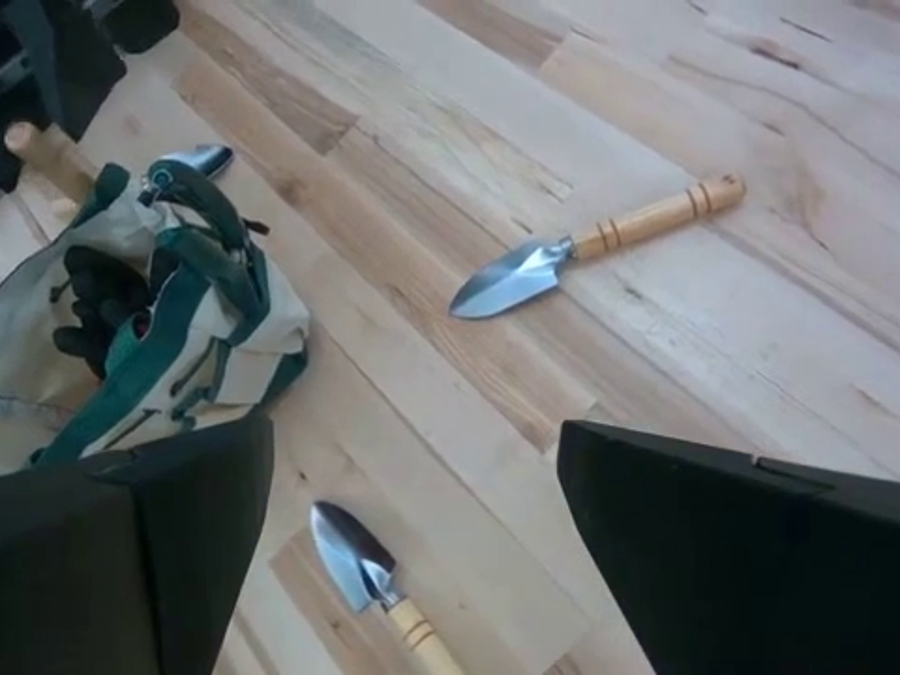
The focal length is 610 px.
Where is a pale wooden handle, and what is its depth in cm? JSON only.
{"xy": [420, 638], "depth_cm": 33.5}
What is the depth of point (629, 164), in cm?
36.6
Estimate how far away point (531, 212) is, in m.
0.384
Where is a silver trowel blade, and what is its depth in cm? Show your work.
Position in the image: (520, 274)
Edge pixels: (450, 310), (570, 250)
Span in pixels = √((570 - 450)² + (310 - 250)²) = 134 px
Actual span ≈ 8.1 cm
Depth = focal length · actual span / span in pixels = 610 · 8.1 / 134 = 36.9 cm
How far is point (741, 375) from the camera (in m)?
0.316
